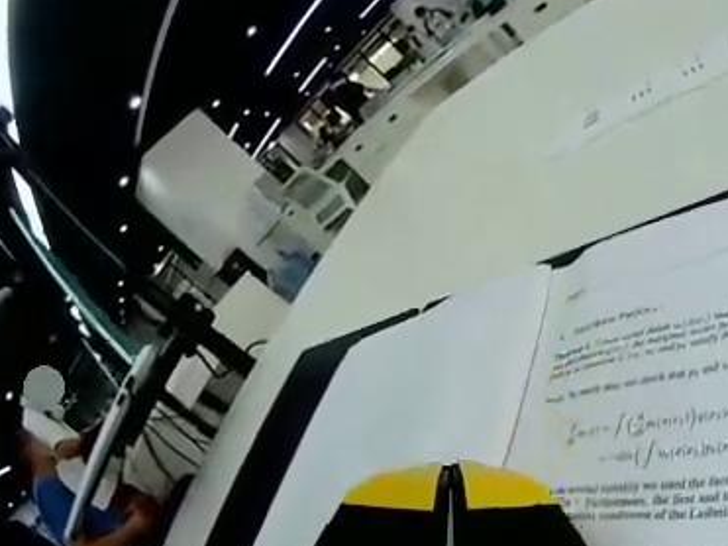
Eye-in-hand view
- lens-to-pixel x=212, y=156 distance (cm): 440.6
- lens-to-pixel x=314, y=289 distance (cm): 55.6
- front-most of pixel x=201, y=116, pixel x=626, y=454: pixel x=626, y=454
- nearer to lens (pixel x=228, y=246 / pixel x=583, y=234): pixel x=583, y=234
